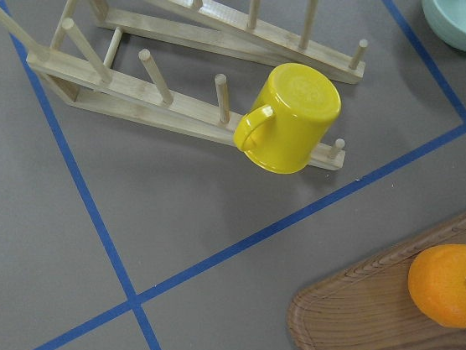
Moving the yellow cup over to the tray near (370, 348) requires a horizontal shift in the frame to the right.
The answer for where the tray near (370, 348) is vertically in the image relative to the yellow cup is down.
